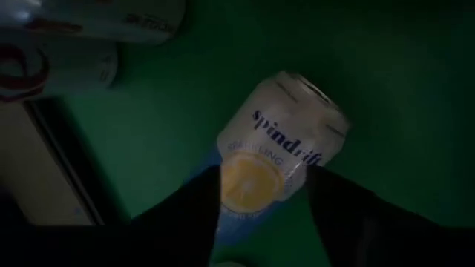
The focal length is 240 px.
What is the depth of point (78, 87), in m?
0.195
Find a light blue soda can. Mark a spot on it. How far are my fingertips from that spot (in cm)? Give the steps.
Where the fingertips would meet: at (261, 178), depth: about 11.0 cm
Light blue soda can: at (286, 133), depth: about 13.5 cm
Ahead = object depth - fingertip depth = 13.5 - 11.0 = 2.5 cm
Right of the fingertips: about 1.6 cm
Down from the fingertips: about -2.1 cm
Distance = sqrt(ahead^2 + right^2 + down^2) = sqrt(2.5^2 + 1.6^2 + (-2.1)^2) = 3.6 cm
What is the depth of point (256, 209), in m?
0.154
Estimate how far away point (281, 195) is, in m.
0.148
